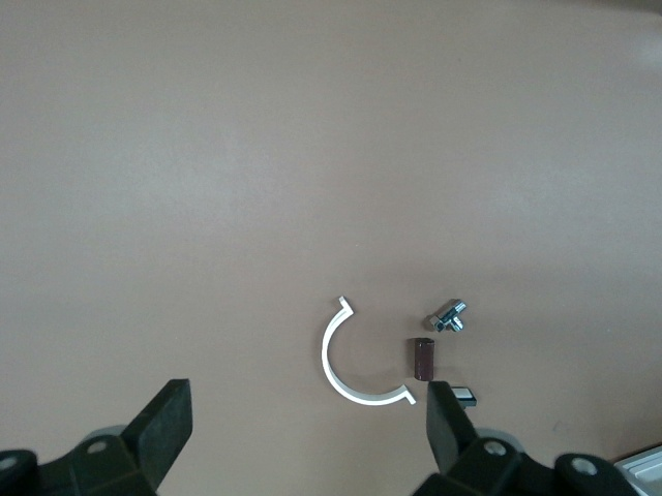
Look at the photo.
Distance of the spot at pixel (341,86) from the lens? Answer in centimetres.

Around 60.1 cm

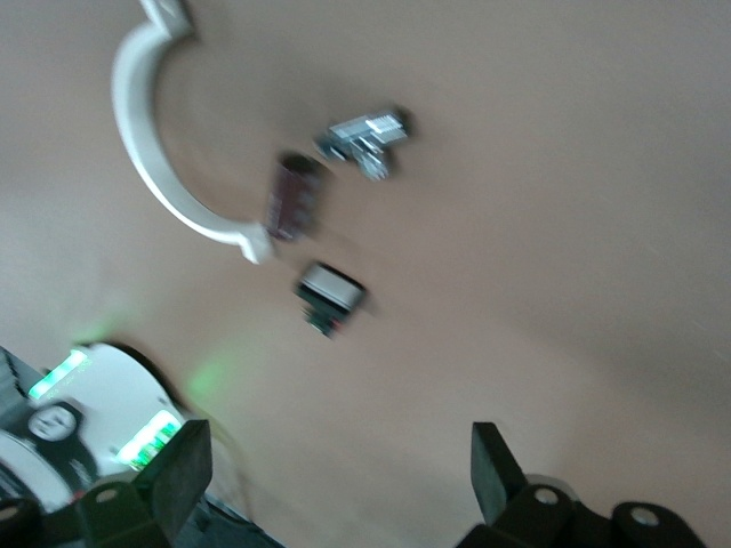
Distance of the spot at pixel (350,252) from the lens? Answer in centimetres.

Around 35.1 cm

